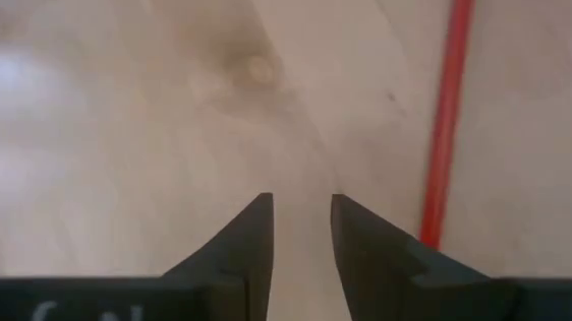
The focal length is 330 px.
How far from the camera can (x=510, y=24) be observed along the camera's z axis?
0.128 m

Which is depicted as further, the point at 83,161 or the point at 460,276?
the point at 83,161

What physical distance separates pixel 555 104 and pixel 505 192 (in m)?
0.037

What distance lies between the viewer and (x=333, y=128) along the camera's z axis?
0.463 feet

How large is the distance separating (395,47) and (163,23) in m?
0.113

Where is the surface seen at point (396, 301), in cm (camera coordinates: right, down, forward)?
(2.1, 2.6, 6.3)

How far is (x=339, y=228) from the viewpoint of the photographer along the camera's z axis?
3.73 inches

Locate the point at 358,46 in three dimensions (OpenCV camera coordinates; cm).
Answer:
(3.1, -4.9, 14.1)

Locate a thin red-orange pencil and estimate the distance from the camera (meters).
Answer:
(449, 118), 0.130 meters

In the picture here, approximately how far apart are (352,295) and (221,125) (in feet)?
0.319

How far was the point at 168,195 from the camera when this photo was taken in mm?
158

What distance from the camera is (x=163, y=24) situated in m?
0.165

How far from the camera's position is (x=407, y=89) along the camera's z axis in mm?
135

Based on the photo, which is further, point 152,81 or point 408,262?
point 152,81

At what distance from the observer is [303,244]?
14.1 cm

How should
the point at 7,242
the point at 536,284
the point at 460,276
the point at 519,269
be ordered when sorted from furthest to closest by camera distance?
the point at 7,242
the point at 519,269
the point at 460,276
the point at 536,284

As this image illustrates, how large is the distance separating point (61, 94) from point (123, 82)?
4.2cm

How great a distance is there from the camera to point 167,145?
16.0 centimetres
